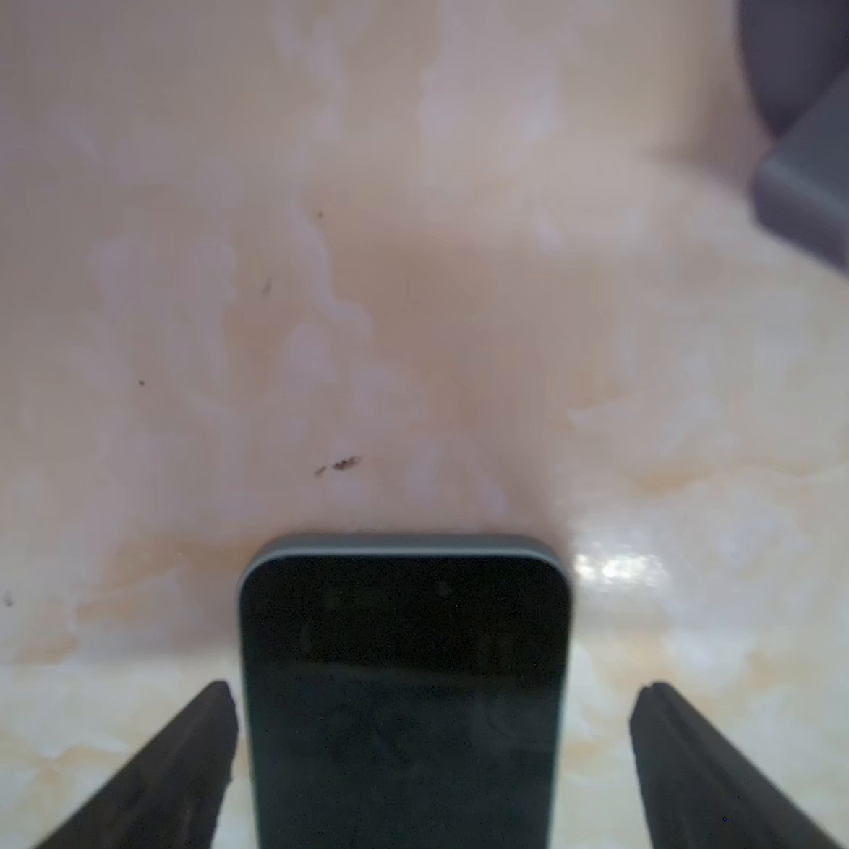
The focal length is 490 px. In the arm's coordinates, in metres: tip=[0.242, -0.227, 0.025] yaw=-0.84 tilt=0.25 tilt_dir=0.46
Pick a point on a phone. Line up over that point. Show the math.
Phone: at (401, 637)
Where the gripper would land: (425, 669)
Offset right in the picture ~ -0.005 m
Offset up in the picture ~ 0.007 m
Picture right, in the arm's axes = (cos(yaw), sin(yaw)) = (cos(-0.84), sin(-0.84)) = (0.667, -0.745)
Picture up, in the arm's axes = (-sin(yaw), cos(yaw)) = (0.745, 0.667)
Move = offset right * picture right + offset up * picture up = -0.005 * (0.667, -0.745) + 0.007 * (0.745, 0.667) = (0.002, 0.008) m
New position = tip + move = (0.242, -0.227) + (0.002, 0.008) = (0.244, -0.219) m
Length of the move = sqrt(0.002**2 + 0.008**2) = 0.008 m
Lined up before the move (within 0.02 m)? 0.008 < 0.02, so yes
